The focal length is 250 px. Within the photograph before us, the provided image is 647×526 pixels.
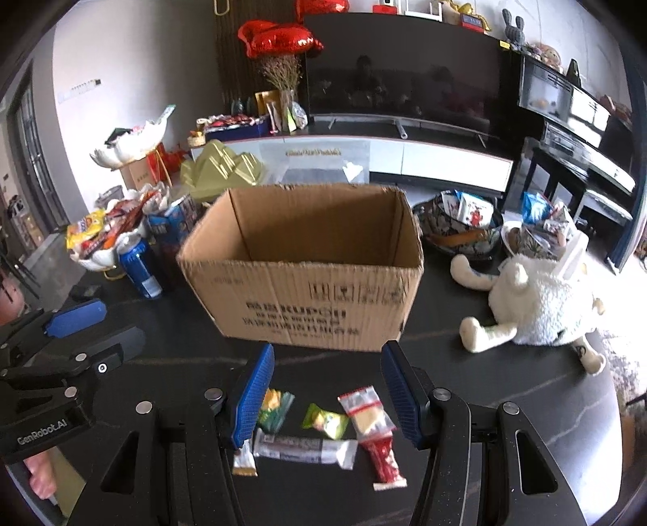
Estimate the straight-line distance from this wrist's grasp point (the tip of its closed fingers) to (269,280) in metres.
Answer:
0.11

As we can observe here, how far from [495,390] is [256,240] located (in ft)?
1.34

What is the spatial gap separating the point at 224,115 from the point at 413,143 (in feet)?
3.97

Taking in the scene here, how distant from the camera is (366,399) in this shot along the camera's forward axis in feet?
0.84

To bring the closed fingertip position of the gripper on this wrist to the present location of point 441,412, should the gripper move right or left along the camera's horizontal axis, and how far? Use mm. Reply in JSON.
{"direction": "right", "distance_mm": 36}

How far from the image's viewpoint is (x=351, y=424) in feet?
0.79

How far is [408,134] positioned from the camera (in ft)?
3.83

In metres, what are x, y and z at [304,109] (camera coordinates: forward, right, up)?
(1.290, -0.144, 1.054)

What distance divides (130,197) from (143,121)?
2.23 metres

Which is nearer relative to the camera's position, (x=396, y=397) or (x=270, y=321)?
(x=396, y=397)

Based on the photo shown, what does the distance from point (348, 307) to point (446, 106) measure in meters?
1.57

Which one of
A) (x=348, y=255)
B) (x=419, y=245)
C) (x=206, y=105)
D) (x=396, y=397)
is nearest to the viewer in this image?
(x=396, y=397)

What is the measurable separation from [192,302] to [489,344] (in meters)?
0.45

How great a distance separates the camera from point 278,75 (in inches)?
42.66

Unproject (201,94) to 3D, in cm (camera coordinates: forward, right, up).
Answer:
(228.3, -164.6, 241.0)

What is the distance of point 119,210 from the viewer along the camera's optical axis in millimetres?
418

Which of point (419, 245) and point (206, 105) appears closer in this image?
point (419, 245)

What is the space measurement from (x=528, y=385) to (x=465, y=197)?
327 mm

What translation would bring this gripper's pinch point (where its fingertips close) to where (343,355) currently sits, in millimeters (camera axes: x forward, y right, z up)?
(176, 19, -60)

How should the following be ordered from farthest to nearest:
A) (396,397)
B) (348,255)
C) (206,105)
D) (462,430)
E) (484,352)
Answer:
1. (206,105)
2. (348,255)
3. (484,352)
4. (396,397)
5. (462,430)

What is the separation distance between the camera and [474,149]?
106.9 centimetres

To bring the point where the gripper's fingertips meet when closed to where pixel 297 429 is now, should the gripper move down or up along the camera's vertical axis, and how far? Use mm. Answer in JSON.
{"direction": "down", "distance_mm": 131}

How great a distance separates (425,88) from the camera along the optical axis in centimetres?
107.3

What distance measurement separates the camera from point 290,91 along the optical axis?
1.18 meters

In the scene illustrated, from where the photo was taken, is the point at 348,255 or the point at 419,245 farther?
the point at 348,255

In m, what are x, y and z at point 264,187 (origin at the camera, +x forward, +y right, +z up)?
(0.305, -0.082, 0.120)

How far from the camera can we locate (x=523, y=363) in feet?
0.87
